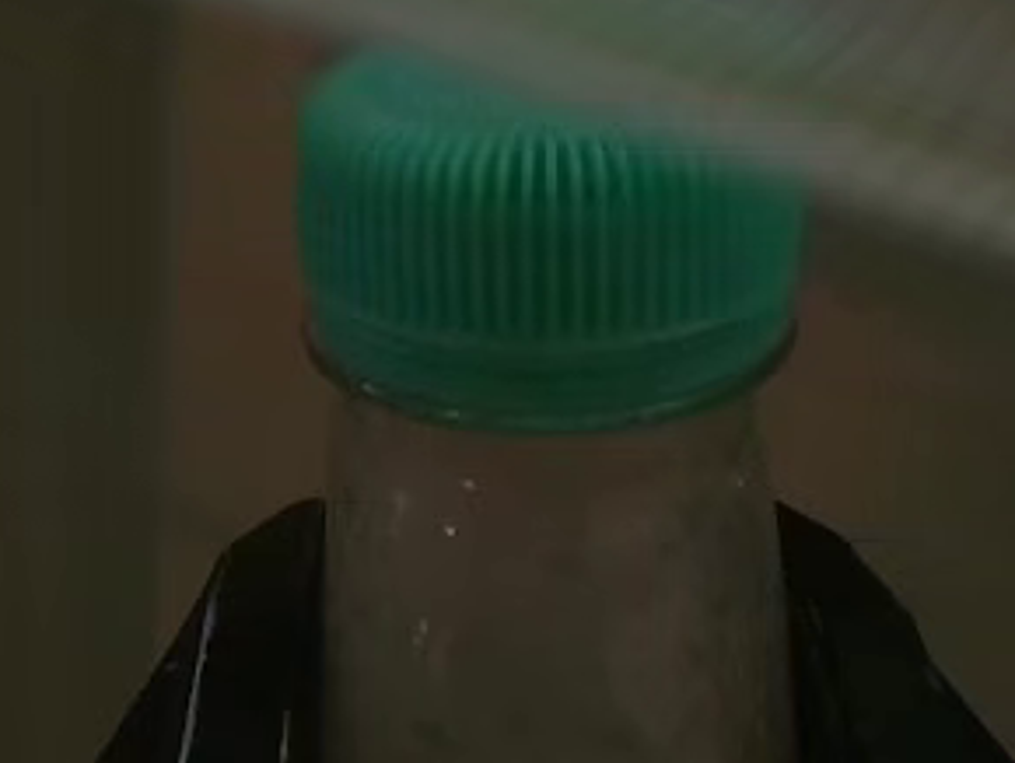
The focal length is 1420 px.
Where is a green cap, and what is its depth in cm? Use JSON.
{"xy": [547, 232], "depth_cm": 6.9}
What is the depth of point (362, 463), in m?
0.08
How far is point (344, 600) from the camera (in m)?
0.08
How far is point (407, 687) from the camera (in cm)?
7.7
